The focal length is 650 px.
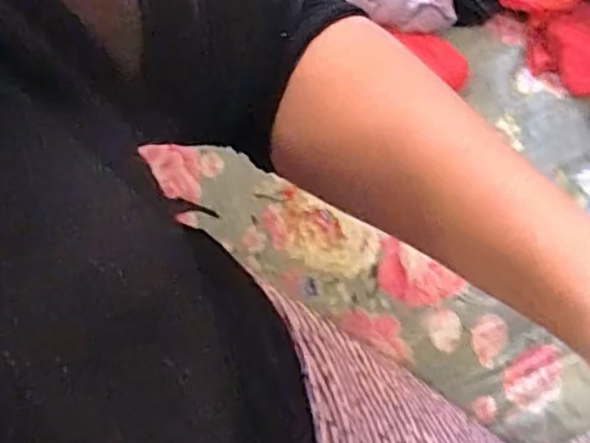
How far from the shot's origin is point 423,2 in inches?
19.38

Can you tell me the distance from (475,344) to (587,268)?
281 mm

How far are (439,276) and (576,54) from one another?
0.208 metres

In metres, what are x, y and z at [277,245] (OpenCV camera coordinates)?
(-0.012, 0.017, 0.540)

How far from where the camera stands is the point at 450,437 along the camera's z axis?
429mm

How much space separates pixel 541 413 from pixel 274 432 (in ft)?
0.739

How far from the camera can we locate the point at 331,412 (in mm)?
410

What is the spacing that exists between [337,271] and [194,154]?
0.502ft

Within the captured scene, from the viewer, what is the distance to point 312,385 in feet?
1.359

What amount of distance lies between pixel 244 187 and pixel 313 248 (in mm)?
77

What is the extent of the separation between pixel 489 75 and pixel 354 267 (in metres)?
0.193

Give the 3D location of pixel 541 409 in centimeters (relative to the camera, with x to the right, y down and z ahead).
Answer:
(18.3, 13.8, 48.5)

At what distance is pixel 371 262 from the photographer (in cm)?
51.9

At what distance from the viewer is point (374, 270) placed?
51.9cm

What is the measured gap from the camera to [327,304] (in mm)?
534

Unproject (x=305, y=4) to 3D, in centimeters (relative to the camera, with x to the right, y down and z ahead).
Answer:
(0.4, -9.4, 27.2)

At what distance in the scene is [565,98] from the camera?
0.496 metres

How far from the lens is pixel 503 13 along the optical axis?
1.692ft
